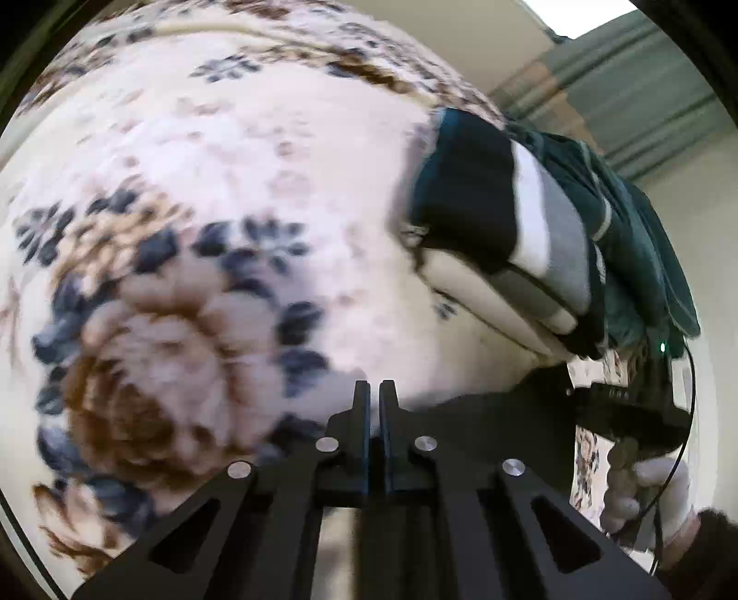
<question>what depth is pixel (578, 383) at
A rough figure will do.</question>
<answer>0.38 meters.</answer>
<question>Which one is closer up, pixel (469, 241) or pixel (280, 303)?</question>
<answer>Pixel (280, 303).</answer>
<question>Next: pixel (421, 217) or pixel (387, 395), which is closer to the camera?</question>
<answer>Pixel (387, 395).</answer>
